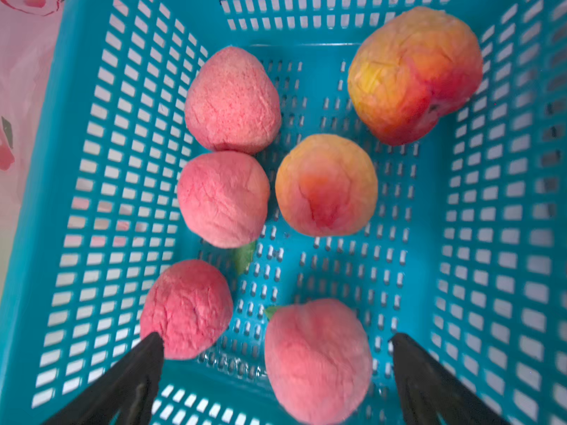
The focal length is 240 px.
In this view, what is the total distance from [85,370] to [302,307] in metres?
0.147

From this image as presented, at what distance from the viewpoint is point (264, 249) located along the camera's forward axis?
0.660 feet

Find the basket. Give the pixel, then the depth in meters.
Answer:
[97,183], 0.144 meters

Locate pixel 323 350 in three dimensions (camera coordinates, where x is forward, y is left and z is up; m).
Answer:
(0.132, -0.022, -0.070)

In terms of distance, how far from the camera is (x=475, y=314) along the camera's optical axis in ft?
0.432

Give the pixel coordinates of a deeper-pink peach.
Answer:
[186, 309]

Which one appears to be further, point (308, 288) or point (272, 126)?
point (308, 288)

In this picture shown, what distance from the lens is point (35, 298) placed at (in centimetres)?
12.3

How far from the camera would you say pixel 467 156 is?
15.7cm

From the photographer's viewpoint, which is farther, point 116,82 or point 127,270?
point 127,270

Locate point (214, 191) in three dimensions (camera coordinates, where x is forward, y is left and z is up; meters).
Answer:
(0.145, 0.043, 0.012)

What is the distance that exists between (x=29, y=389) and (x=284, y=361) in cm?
14.1

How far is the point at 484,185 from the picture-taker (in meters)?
0.140

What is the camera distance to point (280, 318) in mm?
155

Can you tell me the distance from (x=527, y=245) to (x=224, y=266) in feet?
0.624

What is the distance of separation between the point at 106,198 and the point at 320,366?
0.525 feet

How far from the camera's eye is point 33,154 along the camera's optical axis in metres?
0.123

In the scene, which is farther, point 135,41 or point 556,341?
point 135,41

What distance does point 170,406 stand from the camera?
0.177m
